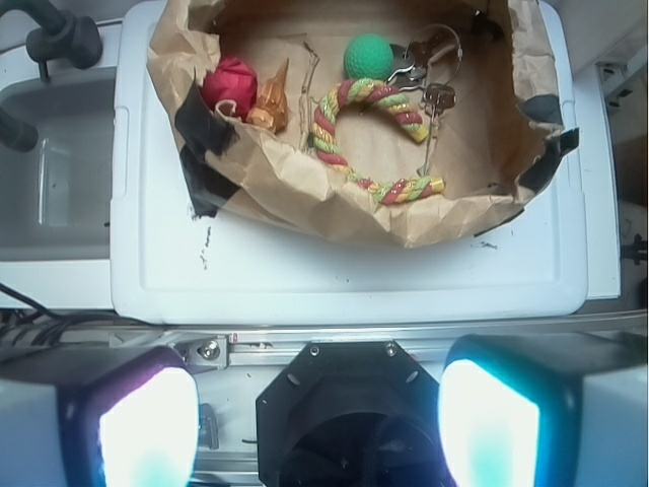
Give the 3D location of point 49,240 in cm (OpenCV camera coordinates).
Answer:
(-23.3, -0.7, 28.6)

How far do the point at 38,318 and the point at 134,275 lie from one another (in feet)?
0.337

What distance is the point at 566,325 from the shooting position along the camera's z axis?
0.274 meters

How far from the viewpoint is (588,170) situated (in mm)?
281

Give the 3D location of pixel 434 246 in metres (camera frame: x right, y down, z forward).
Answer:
(0.106, -0.002, 0.279)

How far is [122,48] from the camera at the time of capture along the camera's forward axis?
289 mm

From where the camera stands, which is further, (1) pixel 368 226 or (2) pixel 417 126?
(2) pixel 417 126

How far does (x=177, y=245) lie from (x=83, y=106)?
0.161m

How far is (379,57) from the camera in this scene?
0.255m

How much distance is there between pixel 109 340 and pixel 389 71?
0.324 meters

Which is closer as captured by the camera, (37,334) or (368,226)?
(368,226)

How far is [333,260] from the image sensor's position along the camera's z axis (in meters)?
0.278

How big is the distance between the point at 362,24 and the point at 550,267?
26.5cm

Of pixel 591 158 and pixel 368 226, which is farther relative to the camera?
pixel 591 158

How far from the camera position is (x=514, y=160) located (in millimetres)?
258

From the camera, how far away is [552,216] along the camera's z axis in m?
0.279

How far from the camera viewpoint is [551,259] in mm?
278

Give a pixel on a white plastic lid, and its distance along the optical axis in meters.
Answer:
(335, 274), 0.278 meters
